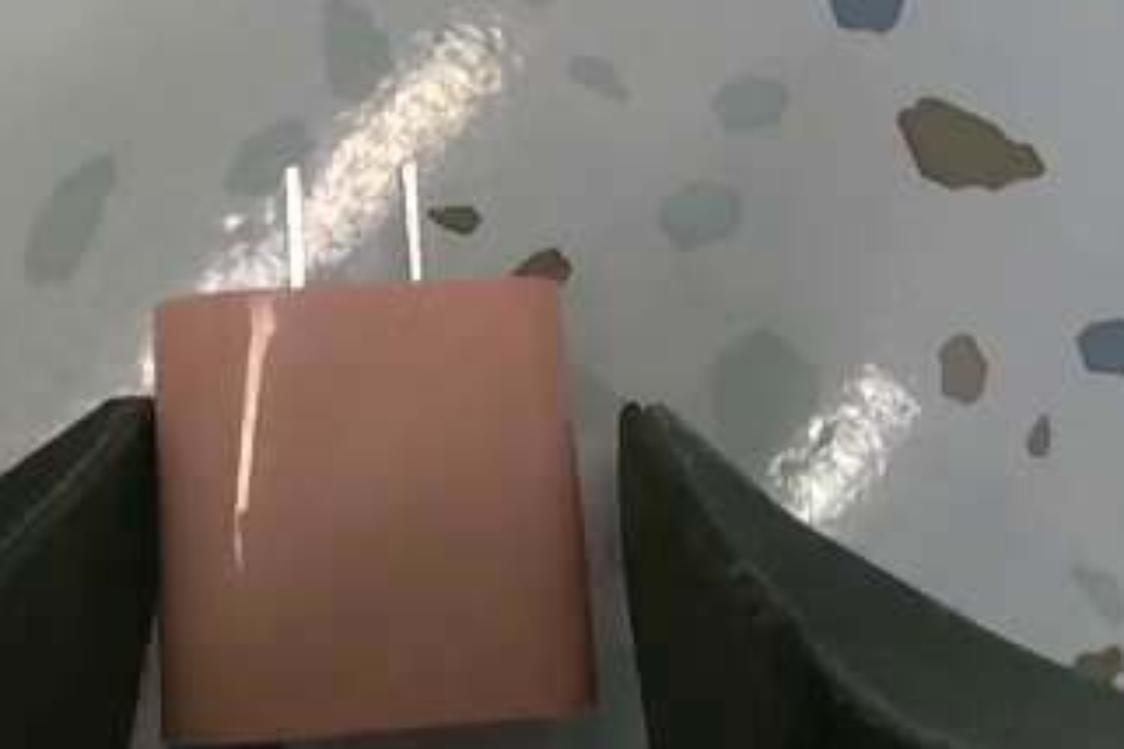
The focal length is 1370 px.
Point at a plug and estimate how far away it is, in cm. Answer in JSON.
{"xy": [369, 509], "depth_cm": 12.8}
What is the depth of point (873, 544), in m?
0.160
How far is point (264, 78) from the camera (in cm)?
16.5
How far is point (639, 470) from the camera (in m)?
0.135
